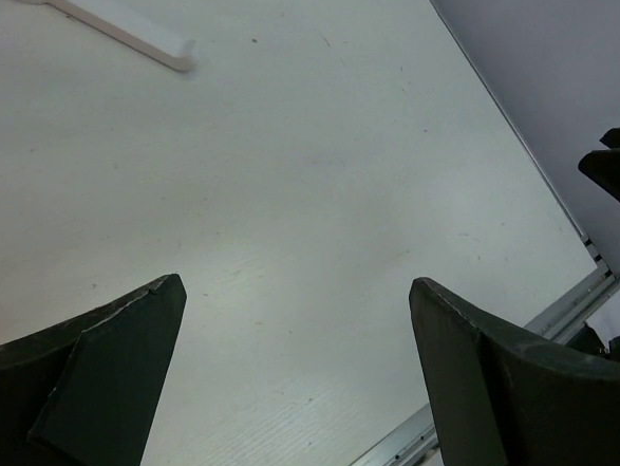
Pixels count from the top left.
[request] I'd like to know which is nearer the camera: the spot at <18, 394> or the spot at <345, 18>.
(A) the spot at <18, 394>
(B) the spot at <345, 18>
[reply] (A)
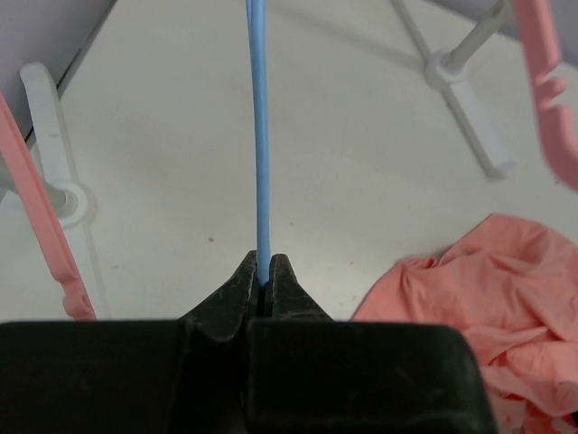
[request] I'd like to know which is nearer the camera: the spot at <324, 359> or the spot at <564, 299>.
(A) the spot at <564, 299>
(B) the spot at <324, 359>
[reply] (B)
